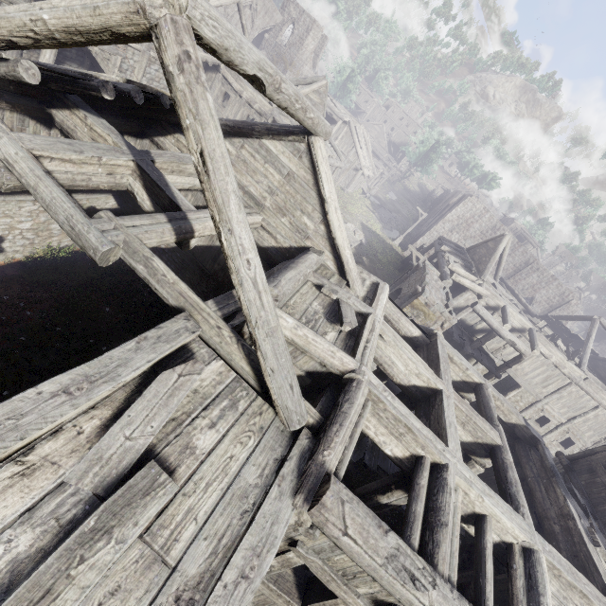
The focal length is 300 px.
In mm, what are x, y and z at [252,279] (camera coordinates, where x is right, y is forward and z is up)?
(-642, 3842, 294)

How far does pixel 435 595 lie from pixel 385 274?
85.1 feet

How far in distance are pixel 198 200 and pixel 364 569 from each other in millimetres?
9377

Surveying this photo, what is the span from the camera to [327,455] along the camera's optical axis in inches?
163

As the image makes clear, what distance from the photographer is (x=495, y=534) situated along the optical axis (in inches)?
221

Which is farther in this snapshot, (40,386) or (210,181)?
(210,181)

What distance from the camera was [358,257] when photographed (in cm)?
2703

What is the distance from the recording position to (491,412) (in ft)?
27.1

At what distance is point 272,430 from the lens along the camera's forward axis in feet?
13.8

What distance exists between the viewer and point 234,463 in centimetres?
362

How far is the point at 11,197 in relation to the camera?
7.85m

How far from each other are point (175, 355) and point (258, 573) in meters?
2.59

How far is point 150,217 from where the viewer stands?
5.48 metres

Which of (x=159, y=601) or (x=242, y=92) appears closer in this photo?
(x=159, y=601)

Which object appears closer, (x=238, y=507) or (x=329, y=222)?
(x=238, y=507)

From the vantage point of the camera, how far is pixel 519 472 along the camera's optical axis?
9.22m

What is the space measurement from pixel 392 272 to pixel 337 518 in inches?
1094

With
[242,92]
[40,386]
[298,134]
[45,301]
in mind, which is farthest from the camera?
[242,92]

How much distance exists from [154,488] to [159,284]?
291 cm

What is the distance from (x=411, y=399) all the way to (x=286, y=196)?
619cm

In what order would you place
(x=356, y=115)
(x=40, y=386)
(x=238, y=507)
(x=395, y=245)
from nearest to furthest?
1. (x=40, y=386)
2. (x=238, y=507)
3. (x=395, y=245)
4. (x=356, y=115)

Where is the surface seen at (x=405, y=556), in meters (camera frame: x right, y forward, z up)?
(1.28, 3.77, -3.15)

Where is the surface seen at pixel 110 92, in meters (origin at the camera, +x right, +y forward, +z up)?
(-3.49, 5.48, 3.81)
